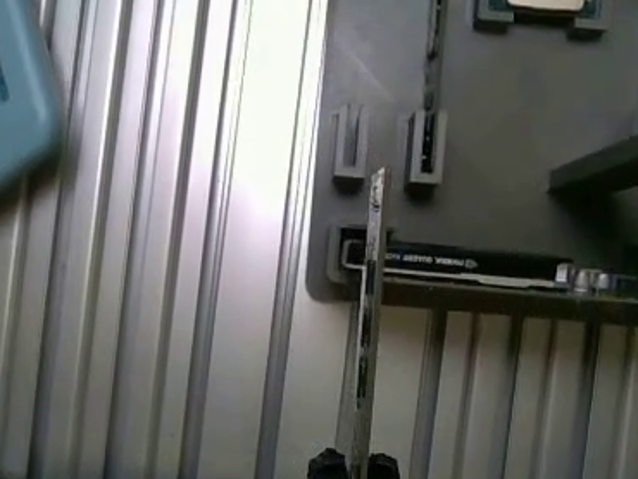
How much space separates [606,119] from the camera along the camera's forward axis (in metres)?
0.342

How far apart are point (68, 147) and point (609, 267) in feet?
0.914

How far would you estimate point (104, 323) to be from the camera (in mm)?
343

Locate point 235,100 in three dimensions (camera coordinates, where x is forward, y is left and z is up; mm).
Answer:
(353, 43, 71)

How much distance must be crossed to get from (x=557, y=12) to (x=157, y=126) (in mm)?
205

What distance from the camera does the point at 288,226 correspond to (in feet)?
1.147

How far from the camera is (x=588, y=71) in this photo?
1.128 ft

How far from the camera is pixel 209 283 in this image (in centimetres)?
34.7

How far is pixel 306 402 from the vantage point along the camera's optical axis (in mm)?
344

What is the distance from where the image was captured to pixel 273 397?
0.344 m

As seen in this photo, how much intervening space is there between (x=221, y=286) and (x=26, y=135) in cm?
11.7

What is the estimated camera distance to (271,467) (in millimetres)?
340

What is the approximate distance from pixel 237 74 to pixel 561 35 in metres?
0.163

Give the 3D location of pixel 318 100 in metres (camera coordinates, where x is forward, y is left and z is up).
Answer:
(0.348, 0.001, 0.070)

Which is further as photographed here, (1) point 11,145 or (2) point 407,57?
(2) point 407,57

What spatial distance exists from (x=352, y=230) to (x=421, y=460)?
13.0 cm

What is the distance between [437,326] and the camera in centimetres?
34.8

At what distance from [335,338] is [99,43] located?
19.4cm

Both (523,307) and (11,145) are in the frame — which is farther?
(523,307)

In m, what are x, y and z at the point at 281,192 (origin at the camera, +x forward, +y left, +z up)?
(0.351, 0.019, 0.024)
